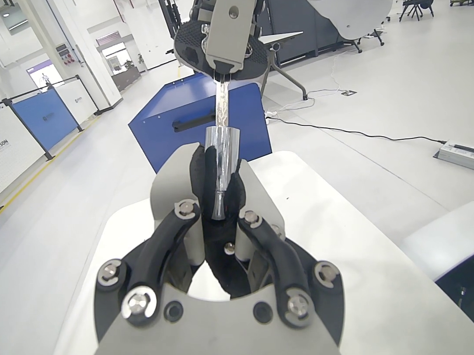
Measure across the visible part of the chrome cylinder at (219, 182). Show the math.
Actual size ≈ 5.0 cm
Edges: (218, 219), (223, 126)
Apparent size = √((223 - 218)² + (219 - 126)²) = 93 px
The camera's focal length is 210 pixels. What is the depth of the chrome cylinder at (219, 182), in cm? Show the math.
Depth = focal length · actual size / apparent size = 210 · 5.0 / 93 = 11.3 cm
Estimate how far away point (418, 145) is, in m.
1.33
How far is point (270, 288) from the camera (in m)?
0.07
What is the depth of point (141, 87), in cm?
633.5
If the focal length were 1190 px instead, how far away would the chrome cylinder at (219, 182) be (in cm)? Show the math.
Depth = focal length · actual size / apparent size = 1190 · 5.0 / 93 = 64.0 cm
